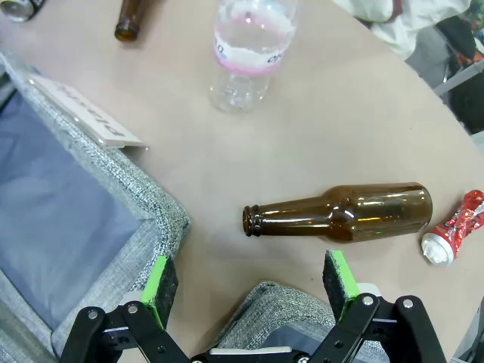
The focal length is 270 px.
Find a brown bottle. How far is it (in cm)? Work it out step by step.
Position in the image: (352, 213)
Edges: (336, 187), (338, 241)
Size in the image = √((338 − 336)² + (241 − 187)²) = 54 px
Real size ≈ 4.9 cm
Depth = focal length × real size / size in the image = 270 × 4.9 / 54 = 24.5 cm
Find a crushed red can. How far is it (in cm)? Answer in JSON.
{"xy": [441, 243], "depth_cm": 24.6}
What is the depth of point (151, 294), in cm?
10.3
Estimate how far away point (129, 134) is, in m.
0.240
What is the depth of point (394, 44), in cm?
39.8
